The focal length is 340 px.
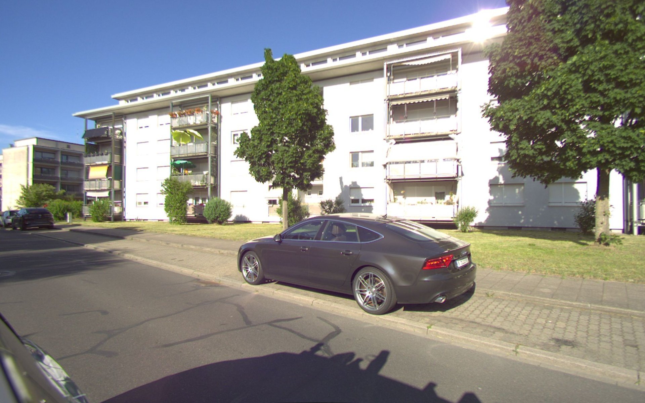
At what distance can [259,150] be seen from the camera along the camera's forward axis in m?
14.2

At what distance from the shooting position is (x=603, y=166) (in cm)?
884

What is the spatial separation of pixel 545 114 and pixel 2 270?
592 inches

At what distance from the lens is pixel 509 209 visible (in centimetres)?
2167

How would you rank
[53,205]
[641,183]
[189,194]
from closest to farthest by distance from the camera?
[641,183]
[189,194]
[53,205]

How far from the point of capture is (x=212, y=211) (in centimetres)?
2693

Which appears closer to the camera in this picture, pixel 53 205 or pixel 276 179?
pixel 276 179

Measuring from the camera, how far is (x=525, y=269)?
707 cm

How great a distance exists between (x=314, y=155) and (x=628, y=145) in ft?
34.0

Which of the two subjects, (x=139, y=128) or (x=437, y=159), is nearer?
(x=437, y=159)

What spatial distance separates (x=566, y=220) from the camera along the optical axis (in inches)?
802

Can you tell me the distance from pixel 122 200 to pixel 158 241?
26321 millimetres

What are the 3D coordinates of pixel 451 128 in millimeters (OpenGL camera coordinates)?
(8682, 4529, -21763)

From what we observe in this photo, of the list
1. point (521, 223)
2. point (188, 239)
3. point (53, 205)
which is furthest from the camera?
point (53, 205)

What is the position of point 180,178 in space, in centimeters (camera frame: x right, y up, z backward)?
(-1356, 208, -3309)

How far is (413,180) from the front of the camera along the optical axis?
2279 centimetres

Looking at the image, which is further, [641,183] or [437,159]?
[437,159]

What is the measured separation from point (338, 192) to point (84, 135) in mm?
31067

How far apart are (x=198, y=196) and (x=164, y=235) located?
16.6m

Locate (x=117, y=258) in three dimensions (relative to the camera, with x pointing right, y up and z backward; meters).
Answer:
(-6.91, -1.95, -11.56)

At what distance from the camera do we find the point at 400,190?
25.0 m

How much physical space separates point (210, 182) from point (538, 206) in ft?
83.9

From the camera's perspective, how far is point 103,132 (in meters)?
36.4
